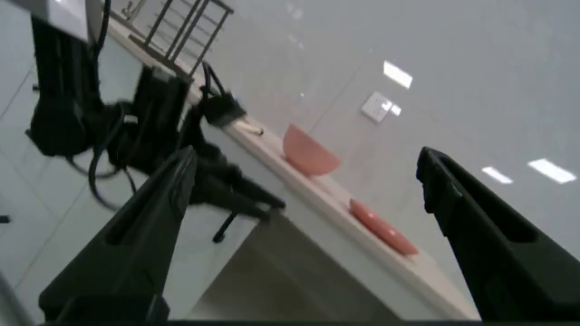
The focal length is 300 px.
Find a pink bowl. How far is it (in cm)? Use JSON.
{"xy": [311, 158], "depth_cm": 60.4}
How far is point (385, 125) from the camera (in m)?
1.056
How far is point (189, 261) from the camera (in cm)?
58.4
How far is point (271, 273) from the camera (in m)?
0.940
